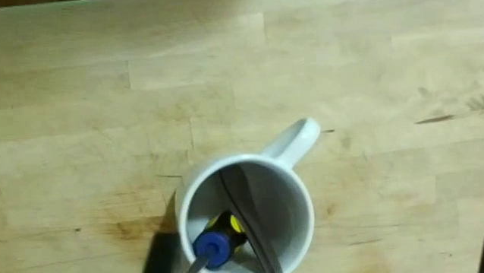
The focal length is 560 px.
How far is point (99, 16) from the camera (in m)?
0.396
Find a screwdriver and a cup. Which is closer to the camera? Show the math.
Screwdriver: at (221, 238), depth ≈ 32.3 cm
Cup: at (281, 196), depth ≈ 37.2 cm
Comparison: 32.3 < 37.2
Closer: screwdriver
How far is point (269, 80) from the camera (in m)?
0.419
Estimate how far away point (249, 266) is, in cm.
35.3
